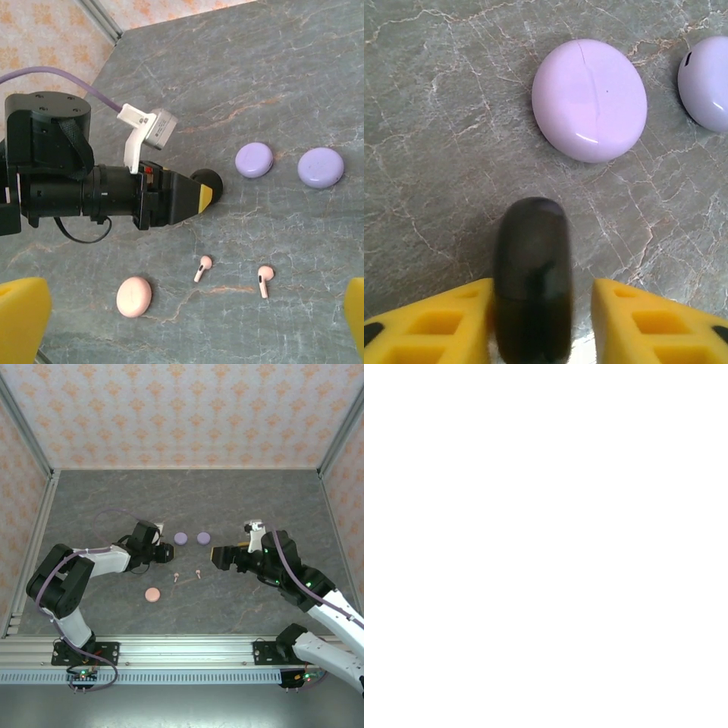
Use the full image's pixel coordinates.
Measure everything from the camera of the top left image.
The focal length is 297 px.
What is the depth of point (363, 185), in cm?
31.7
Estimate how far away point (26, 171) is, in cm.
26.1
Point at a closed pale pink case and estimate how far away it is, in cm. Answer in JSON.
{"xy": [133, 296], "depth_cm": 37.2}
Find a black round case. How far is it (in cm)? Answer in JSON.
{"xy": [208, 182], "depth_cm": 38.5}
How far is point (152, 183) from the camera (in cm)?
31.8
